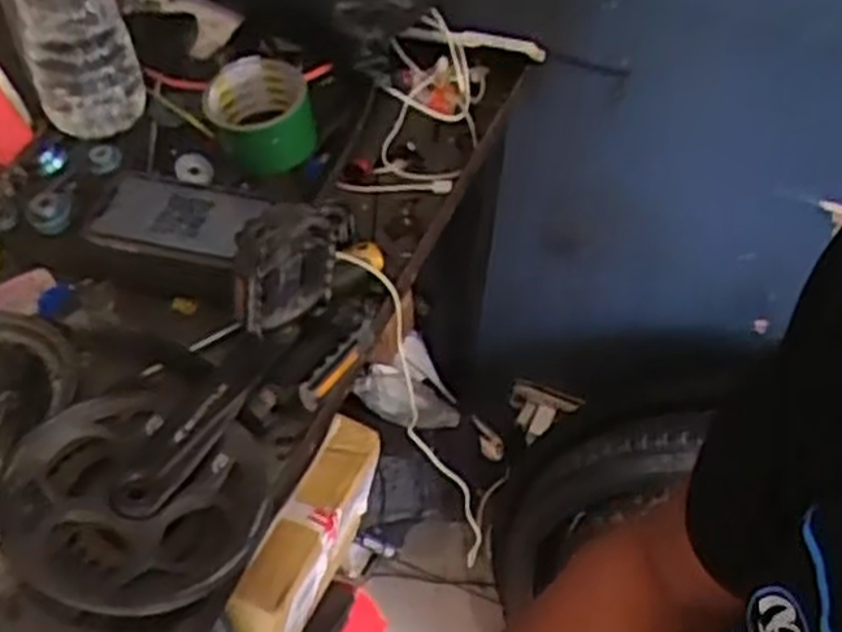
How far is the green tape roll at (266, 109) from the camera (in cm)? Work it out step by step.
Edge pixels: (260, 56), (260, 177)
Physical size ≈ 10.3 cm
Size in pixels = 177 - 56 = 121 px
Focal length ≈ 950 px
Distance from the camera = focal length · physical size / size in pixels = 950 · 10.3 / 121 = 80.9 cm
